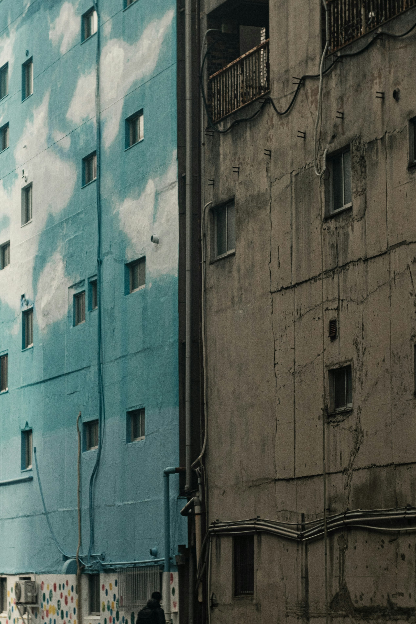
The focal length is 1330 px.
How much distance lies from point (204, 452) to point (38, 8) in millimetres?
15703

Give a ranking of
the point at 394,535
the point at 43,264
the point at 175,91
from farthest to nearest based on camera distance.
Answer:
the point at 43,264, the point at 175,91, the point at 394,535

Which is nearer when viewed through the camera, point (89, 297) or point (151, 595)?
point (151, 595)

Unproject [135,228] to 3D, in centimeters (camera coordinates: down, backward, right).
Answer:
(-187, -2975, -164)

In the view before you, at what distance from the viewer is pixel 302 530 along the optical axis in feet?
73.9

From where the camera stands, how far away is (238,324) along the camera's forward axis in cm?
2541

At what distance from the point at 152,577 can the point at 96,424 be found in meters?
4.98

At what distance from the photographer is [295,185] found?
23.7m

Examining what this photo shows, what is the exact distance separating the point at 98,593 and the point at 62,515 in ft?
8.96

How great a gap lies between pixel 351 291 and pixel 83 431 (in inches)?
474

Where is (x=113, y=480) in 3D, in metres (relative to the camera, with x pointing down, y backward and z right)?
(3.83, -30.15, -2.16)

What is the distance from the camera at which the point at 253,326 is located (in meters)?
24.8

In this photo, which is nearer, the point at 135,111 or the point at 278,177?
the point at 278,177

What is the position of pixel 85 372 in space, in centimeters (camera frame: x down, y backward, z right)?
(146, -3190, -294)

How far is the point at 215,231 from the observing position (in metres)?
26.7

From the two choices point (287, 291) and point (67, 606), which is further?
point (67, 606)

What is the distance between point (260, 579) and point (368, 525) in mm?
3789

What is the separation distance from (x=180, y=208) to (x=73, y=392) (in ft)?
23.1

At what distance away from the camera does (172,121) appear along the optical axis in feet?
92.6

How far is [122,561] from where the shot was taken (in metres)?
29.2

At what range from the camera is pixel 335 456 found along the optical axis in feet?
71.7

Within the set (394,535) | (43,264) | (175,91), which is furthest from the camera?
(43,264)

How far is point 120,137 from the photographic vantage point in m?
30.9
